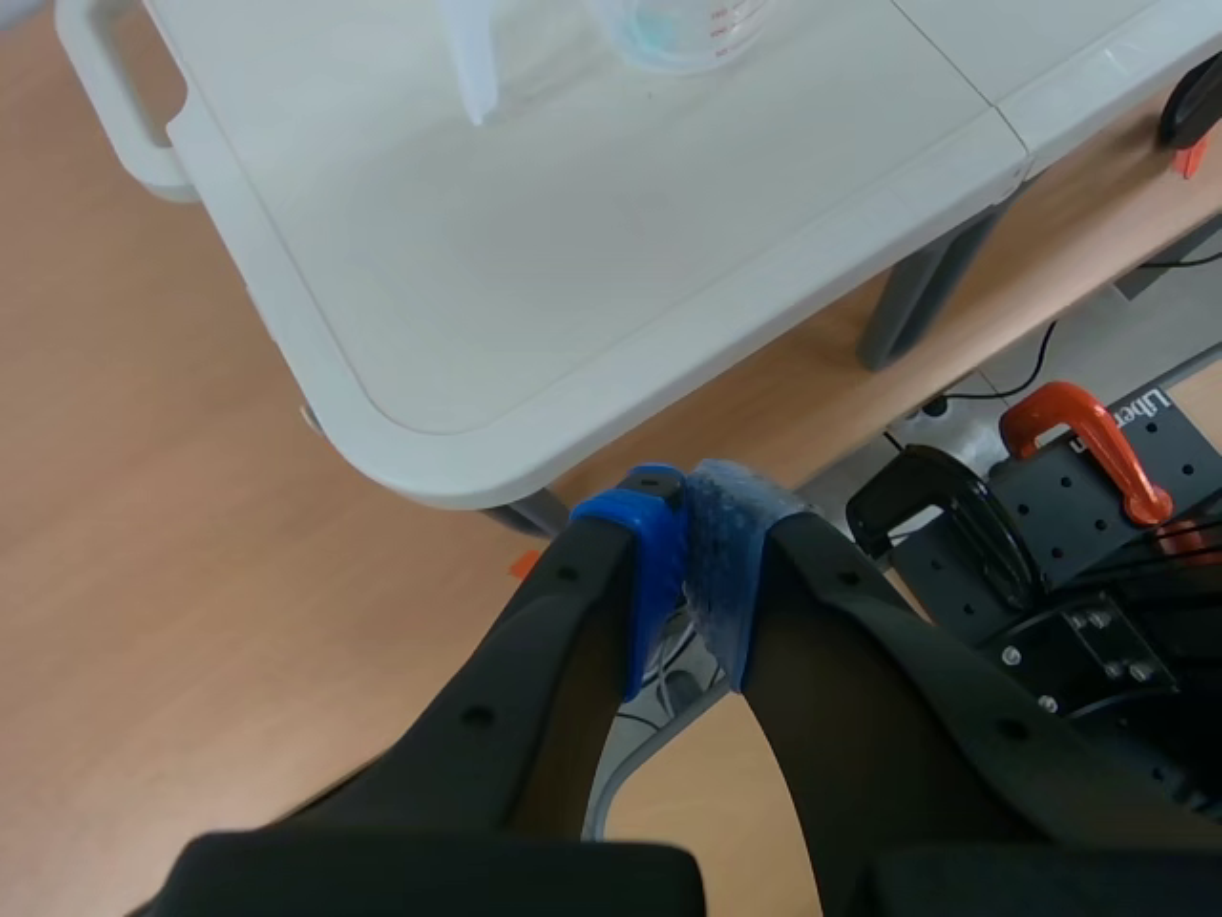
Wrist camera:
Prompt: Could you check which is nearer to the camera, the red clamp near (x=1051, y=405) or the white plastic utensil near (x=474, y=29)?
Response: The white plastic utensil is in front.

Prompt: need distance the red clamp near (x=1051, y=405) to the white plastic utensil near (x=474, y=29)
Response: Roughly 15.1 inches.

